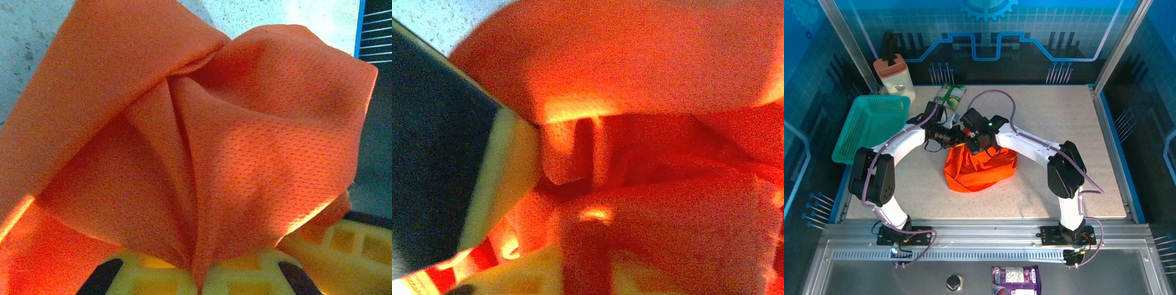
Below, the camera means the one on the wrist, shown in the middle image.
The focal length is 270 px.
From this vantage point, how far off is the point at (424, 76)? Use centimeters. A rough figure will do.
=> 4 centimeters
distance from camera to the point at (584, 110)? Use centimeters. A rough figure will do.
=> 7 centimeters
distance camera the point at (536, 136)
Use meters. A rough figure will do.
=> 0.07 meters
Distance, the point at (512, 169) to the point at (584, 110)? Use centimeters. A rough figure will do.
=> 2 centimeters
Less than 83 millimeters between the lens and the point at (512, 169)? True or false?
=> True
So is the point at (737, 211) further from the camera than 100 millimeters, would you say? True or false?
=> False
